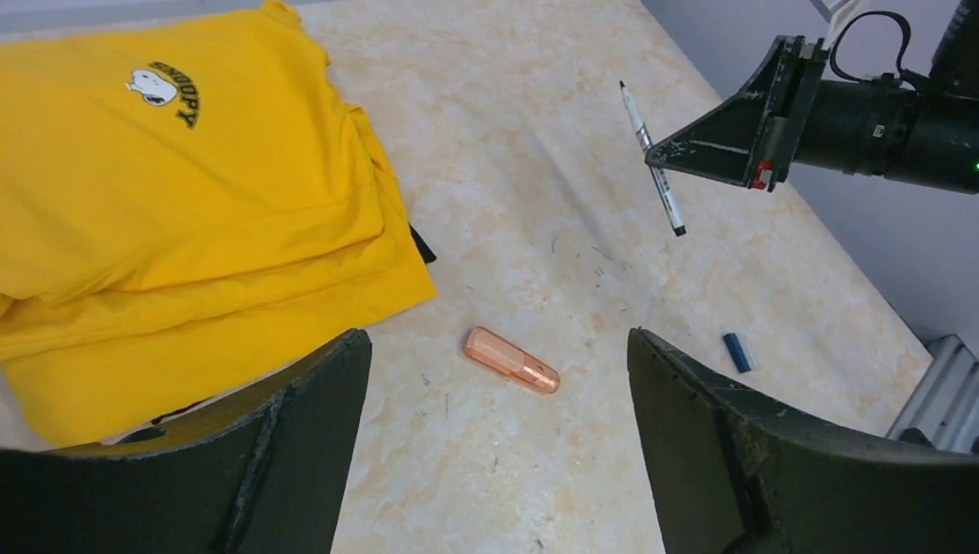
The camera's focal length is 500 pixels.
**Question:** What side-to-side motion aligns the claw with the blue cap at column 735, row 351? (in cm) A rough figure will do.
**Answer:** right by 24 centimetres

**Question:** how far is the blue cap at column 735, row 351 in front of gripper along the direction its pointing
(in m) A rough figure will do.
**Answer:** 0.19 metres

